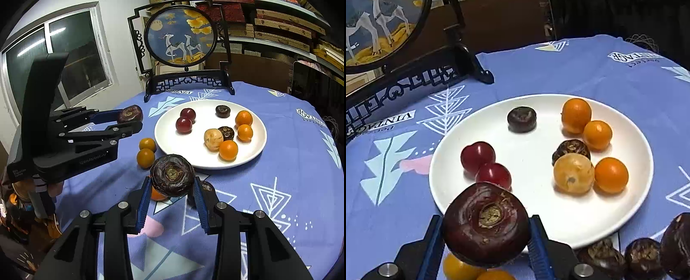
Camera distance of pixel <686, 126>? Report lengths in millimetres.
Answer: approx. 328 millimetres
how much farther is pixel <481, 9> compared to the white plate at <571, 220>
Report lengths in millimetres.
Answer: approx. 865 millimetres
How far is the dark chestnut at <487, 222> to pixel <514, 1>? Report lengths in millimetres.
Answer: approx. 1224 millimetres
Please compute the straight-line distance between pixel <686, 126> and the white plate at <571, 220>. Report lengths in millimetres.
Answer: approx. 249 millimetres
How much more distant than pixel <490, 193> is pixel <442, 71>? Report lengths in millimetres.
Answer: approx. 420 millimetres
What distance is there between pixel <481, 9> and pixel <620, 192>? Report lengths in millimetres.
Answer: approx. 1125 millimetres
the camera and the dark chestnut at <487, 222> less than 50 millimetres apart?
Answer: no
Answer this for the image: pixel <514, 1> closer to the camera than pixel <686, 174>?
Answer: no
